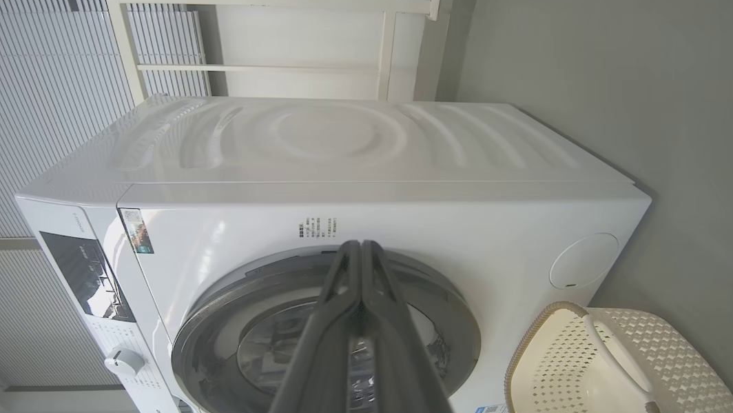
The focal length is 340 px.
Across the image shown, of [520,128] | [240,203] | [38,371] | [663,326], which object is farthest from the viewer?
[38,371]

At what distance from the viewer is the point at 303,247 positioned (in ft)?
1.36

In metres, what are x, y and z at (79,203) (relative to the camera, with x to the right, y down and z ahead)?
(-0.322, -0.003, 0.353)

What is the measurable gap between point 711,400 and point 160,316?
2.168 ft

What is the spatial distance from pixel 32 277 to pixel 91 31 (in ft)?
3.94

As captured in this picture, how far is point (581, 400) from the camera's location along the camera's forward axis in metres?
0.59

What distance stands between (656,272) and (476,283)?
0.24 meters

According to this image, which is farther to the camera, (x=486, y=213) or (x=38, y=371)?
(x=38, y=371)

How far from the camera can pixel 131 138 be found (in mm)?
487

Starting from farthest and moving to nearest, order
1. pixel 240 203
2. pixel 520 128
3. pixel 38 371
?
pixel 38 371, pixel 520 128, pixel 240 203

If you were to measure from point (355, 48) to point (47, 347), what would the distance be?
2.19 meters

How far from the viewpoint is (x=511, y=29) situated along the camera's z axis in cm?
76.5

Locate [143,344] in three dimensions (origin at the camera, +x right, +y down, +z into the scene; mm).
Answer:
(-337, 209, 489)

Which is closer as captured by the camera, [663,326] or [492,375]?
[663,326]

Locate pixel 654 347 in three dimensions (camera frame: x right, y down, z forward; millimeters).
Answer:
(334, 163, 399)

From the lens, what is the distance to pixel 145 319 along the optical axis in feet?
1.50

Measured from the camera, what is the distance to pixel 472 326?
18.90 inches

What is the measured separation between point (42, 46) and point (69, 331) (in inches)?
56.14

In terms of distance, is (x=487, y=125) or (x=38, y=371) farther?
(x=38, y=371)

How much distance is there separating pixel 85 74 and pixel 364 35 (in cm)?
94.8

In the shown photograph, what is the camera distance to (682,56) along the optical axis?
0.41 metres

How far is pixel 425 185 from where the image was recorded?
0.43m

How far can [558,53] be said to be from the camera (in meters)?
0.63
